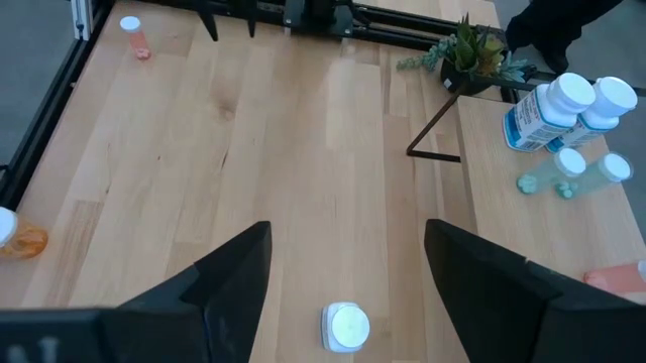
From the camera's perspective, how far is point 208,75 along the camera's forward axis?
530mm

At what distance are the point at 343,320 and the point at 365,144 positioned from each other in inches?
11.10

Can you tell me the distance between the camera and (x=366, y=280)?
0.430m

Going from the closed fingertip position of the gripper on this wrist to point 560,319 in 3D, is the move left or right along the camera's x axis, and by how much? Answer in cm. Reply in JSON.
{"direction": "right", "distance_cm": 3.1}

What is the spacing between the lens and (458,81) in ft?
1.834

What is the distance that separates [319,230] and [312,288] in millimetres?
78

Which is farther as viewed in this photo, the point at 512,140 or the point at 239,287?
the point at 512,140

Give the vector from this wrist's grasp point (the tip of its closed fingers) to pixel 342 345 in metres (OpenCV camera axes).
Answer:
(0.010, 0.146, 0.207)

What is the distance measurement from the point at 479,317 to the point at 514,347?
0.012m

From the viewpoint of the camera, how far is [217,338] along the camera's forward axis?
0.063 meters

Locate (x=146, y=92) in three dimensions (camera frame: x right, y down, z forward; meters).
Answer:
(-0.269, -0.131, 0.499)

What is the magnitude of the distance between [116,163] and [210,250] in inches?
7.12

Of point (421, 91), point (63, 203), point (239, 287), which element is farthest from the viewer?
point (421, 91)

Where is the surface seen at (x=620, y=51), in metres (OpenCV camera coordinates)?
(2.005, -0.840, 2.156)

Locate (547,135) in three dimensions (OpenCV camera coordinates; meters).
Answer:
(0.234, -0.043, 0.332)

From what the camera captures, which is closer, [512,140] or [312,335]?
[512,140]

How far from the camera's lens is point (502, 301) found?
2.81 inches

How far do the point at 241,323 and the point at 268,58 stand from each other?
55.0 cm

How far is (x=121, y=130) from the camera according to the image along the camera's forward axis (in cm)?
46.5

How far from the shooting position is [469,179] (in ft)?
1.135

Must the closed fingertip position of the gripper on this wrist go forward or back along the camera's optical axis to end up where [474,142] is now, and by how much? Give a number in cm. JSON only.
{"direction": "forward", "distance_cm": 25.9}

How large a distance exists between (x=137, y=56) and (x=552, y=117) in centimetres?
58.1

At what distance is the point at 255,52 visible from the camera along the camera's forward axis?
566 mm

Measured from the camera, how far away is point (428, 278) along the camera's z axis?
444 mm

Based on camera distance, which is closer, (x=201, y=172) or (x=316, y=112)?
(x=201, y=172)

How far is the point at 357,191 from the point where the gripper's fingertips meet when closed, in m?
0.378

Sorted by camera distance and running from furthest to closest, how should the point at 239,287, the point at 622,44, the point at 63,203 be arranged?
1. the point at 622,44
2. the point at 63,203
3. the point at 239,287
